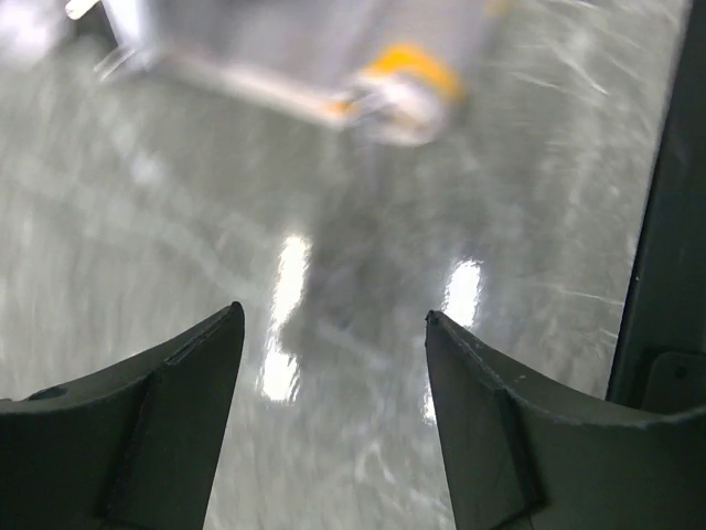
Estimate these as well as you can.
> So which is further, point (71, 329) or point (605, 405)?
Point (71, 329).
